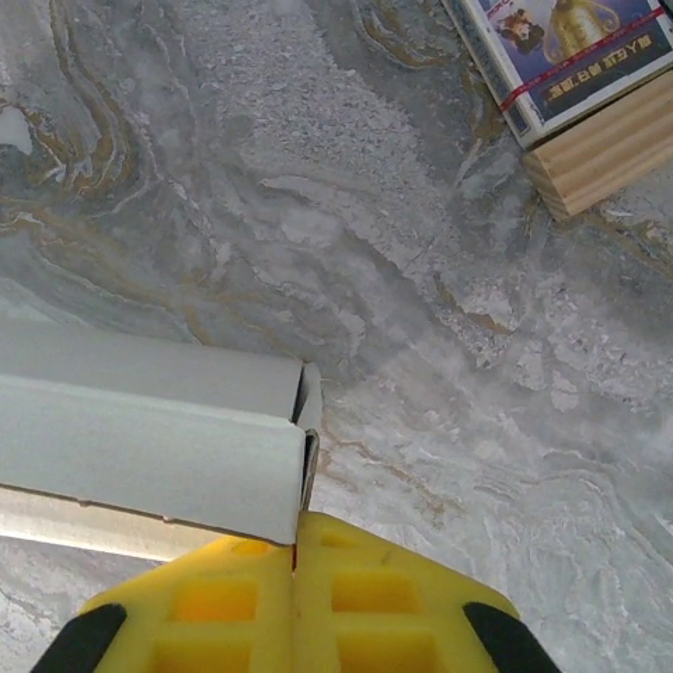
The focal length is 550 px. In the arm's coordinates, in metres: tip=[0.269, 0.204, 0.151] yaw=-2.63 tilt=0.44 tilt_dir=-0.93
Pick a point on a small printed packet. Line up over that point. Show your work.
Small printed packet: pixel (581, 56)
Where the gripper would land: (312, 418)
Offset right in the image ≈ 0.102 m
Offset up in the image ≈ 0.135 m
Image right, in the arm's axes = (cos(yaw), sin(yaw)) = (cos(-2.63), sin(-2.63)) = (-0.872, -0.490)
Image up, in the arm's axes = (-sin(yaw), cos(yaw)) = (0.490, -0.872)
Move = offset right × image right + offset up × image up = 0.102 × (-0.872, -0.490) + 0.135 × (0.490, -0.872) = (-0.023, -0.168) m
Target = tip + move = (0.269, 0.204) + (-0.023, -0.168) = (0.246, 0.036) m
Length of the move = √((-0.023)² + (-0.168)²) = 0.170 m
Lined up already (within 0.02 m)? 0.170 ≥ 0.02, so no
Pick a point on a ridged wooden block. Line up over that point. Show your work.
Ridged wooden block: pixel (614, 147)
Where the gripper would land: (312, 418)
Offset right in the image ≈ 0.116 m
Offset up in the image ≈ 0.103 m
Image right, in the arm's axes = (cos(yaw), sin(yaw)) = (cos(-2.63), sin(-2.63)) = (-0.872, -0.490)
Image up, in the arm's axes = (-sin(yaw), cos(yaw)) = (0.490, -0.872)
Move = offset right × image right + offset up × image up = 0.116 × (-0.872, -0.490) + 0.103 × (0.490, -0.872) = (-0.051, -0.147) m
Target = tip + move = (0.269, 0.204) + (-0.051, -0.147) = (0.218, 0.057) m
Length of the move = √((-0.051)² + (-0.147)²) = 0.156 m
Lined up already (within 0.02 m)? 0.156 ≥ 0.02, so no
